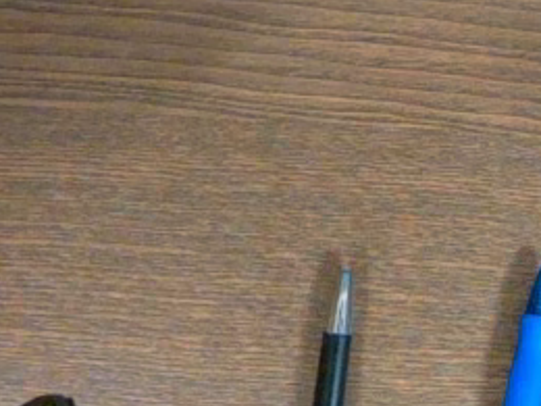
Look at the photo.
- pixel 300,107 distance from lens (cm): 22.7
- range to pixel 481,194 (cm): 21.3
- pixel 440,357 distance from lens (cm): 21.1
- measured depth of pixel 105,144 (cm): 23.7
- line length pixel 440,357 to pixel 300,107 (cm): 9.3
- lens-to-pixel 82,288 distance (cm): 23.3
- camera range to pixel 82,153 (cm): 23.8
